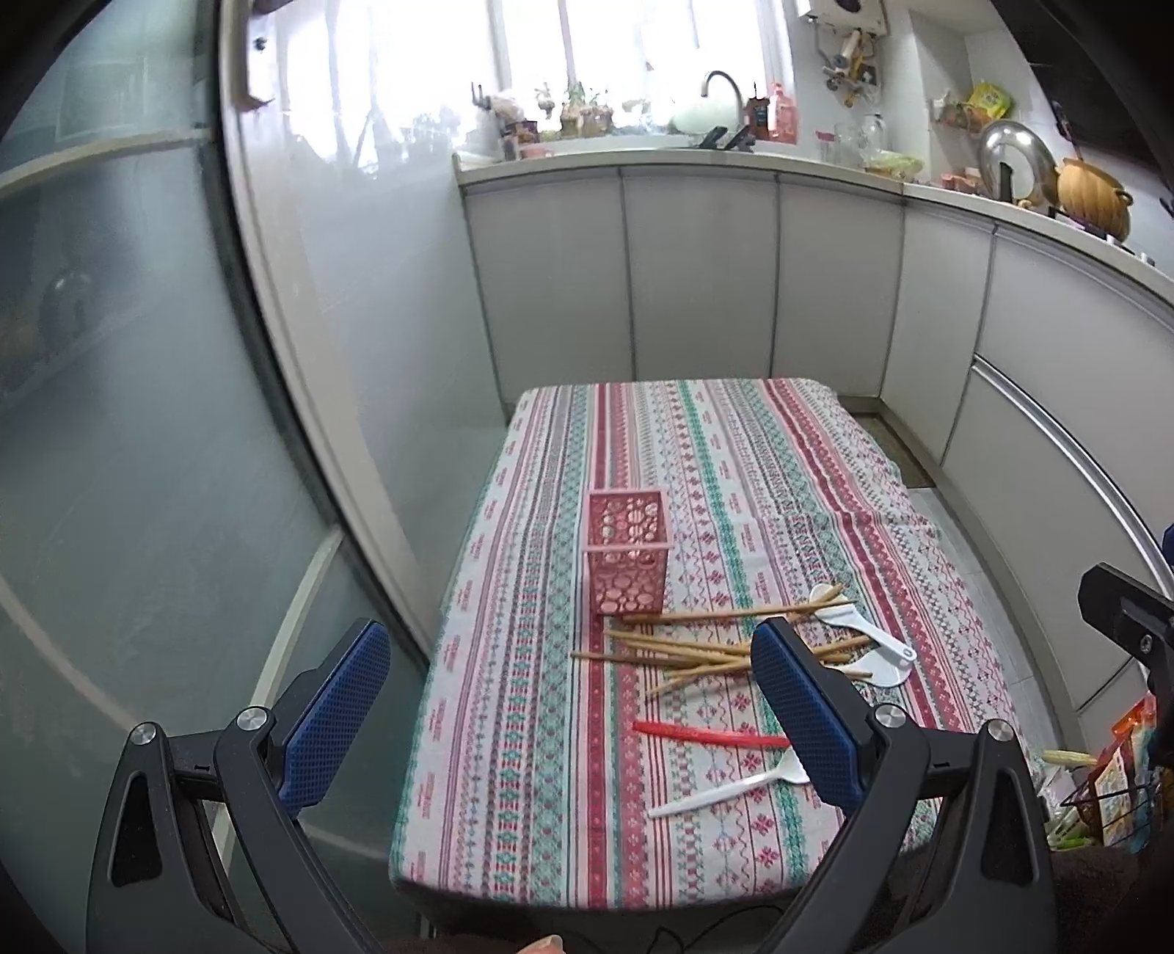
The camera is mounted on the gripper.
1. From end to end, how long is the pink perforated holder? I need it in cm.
11.9cm
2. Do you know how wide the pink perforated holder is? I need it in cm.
6.9cm
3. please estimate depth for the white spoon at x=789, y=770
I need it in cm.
28.1cm
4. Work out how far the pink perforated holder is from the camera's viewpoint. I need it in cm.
37.3cm
